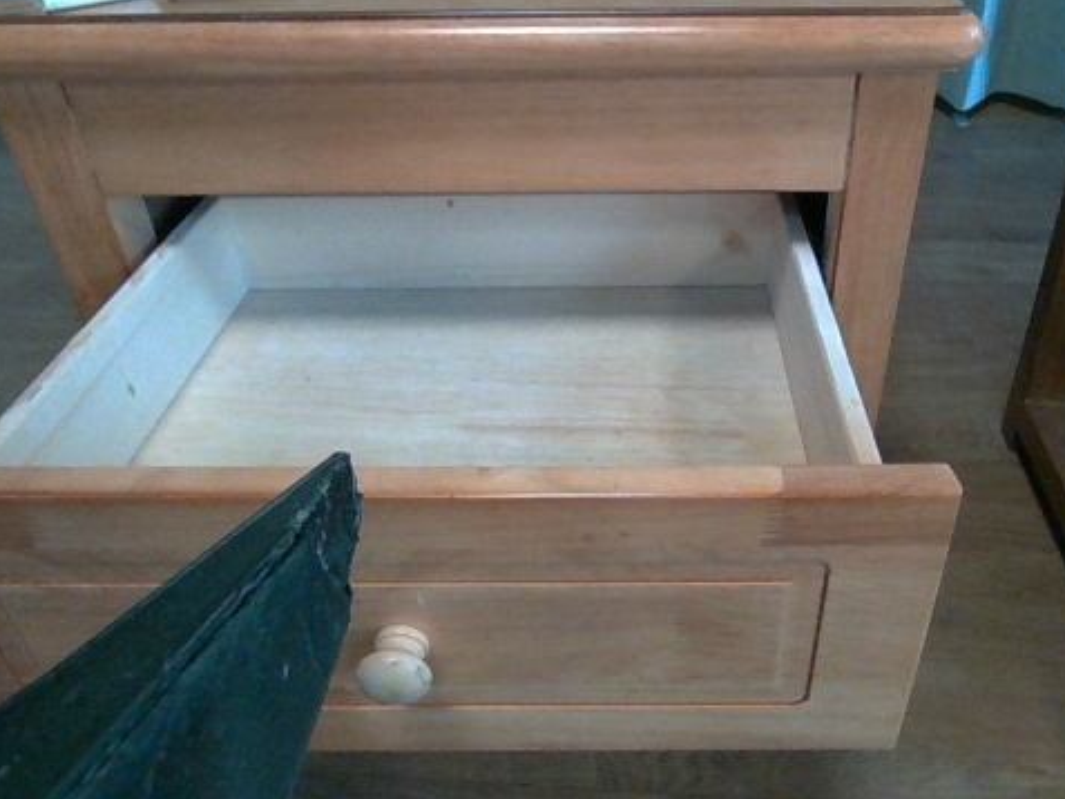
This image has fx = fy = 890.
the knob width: 21 millimetres.
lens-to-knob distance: 292 millimetres.
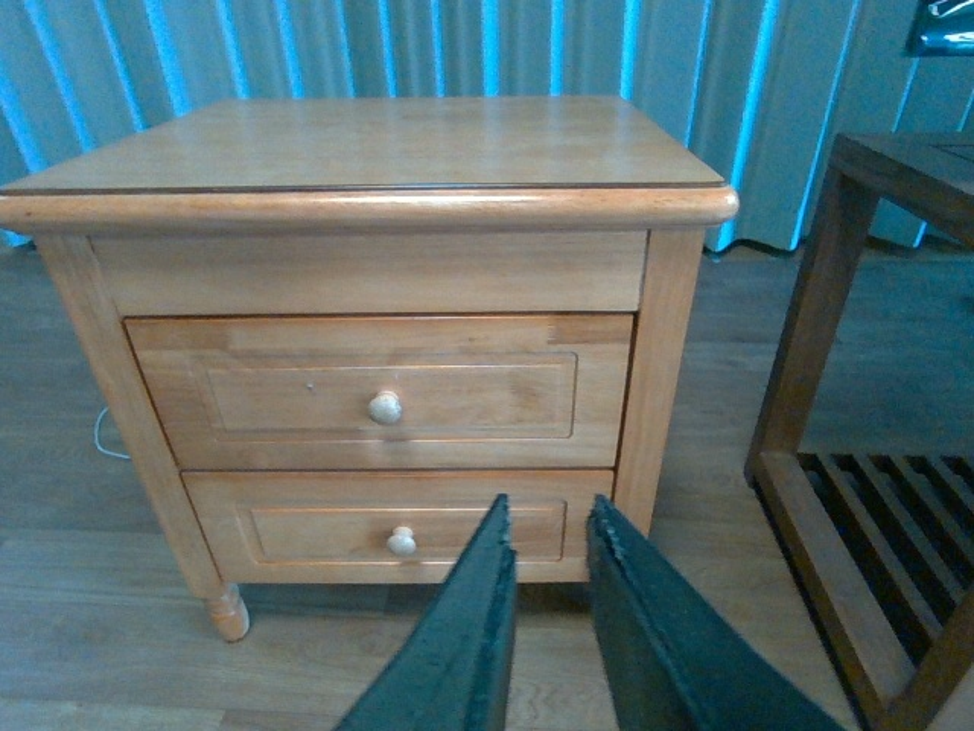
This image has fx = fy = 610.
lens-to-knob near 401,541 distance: 542 millimetres.
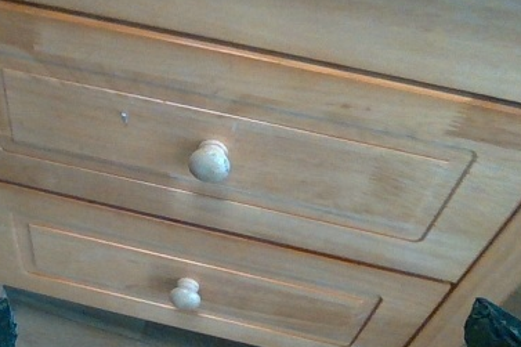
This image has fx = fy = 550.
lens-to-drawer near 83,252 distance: 452 millimetres.
